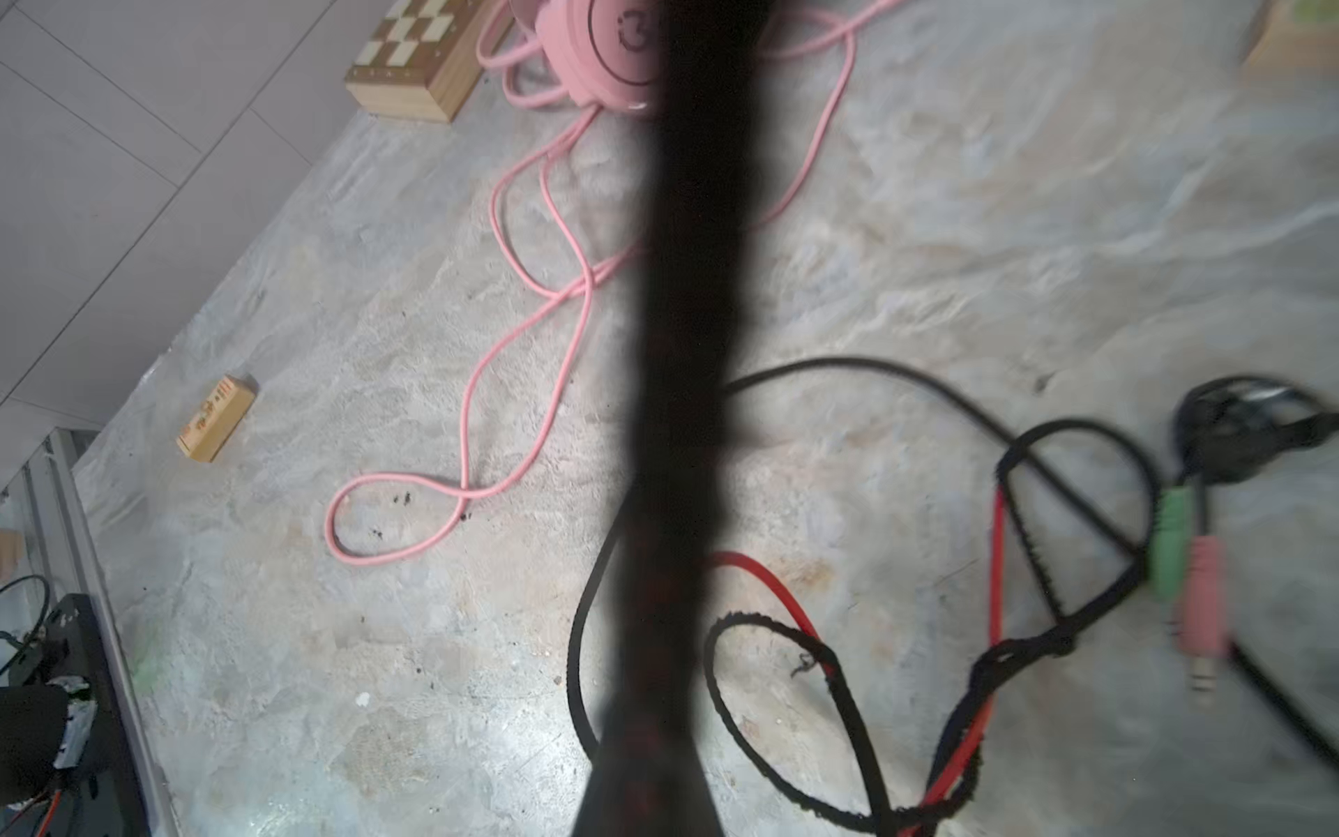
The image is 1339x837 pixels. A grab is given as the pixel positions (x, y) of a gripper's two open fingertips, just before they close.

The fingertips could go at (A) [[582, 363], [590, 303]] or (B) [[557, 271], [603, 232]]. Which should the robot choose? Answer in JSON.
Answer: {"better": "B", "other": "too_narrow"}

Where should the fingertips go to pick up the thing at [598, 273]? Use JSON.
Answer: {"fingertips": [[559, 273], [640, 256]]}

